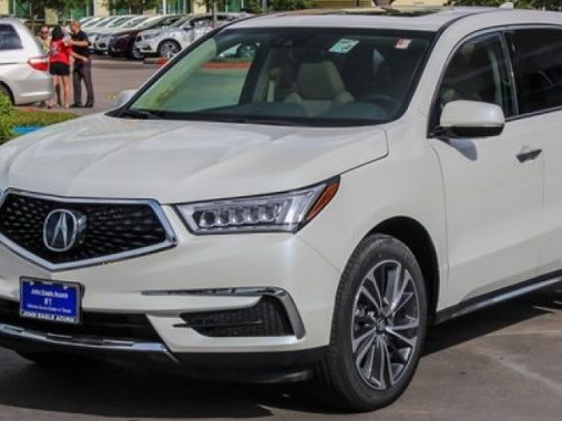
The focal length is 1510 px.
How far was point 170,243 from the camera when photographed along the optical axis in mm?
6157

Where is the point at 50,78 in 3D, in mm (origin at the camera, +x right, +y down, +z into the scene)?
(-3708, -2131, 24379)

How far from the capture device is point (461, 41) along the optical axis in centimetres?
757

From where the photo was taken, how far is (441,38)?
748 cm

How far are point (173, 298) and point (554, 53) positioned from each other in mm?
3163

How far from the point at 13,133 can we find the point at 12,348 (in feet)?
38.8

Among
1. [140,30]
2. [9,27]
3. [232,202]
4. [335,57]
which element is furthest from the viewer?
[140,30]

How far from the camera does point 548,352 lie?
26.3ft

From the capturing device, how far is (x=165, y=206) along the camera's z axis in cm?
618

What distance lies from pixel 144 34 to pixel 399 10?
138ft

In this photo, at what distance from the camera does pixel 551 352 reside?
801cm

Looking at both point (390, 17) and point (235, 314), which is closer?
point (235, 314)

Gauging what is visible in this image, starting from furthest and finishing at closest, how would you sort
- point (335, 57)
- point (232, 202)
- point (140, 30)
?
point (140, 30) > point (335, 57) > point (232, 202)

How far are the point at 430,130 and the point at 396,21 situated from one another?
83 centimetres

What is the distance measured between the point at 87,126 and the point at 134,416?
1.52m

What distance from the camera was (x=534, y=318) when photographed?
8.92 meters

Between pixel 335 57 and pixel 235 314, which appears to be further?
pixel 335 57

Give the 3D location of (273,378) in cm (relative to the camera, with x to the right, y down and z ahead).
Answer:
(-3, 70, 632)

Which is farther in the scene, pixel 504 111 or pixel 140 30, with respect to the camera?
pixel 140 30

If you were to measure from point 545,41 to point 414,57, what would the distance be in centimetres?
122

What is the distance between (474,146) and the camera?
733 cm

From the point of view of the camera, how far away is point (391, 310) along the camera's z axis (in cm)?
678

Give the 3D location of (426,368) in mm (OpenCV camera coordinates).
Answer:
(734, 799, 7613)
